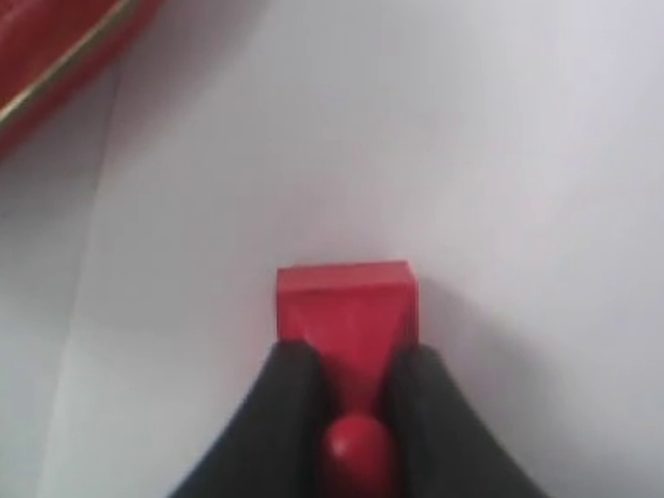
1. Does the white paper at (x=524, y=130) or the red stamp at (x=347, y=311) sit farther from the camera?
The white paper lies farther out.
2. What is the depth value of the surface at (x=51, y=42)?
Around 13.2cm.
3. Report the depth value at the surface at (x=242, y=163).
The camera is 14.9cm from the surface at (x=242, y=163).
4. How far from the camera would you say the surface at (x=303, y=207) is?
Roughly 15.1cm.
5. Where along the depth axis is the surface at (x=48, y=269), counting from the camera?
14.8cm.
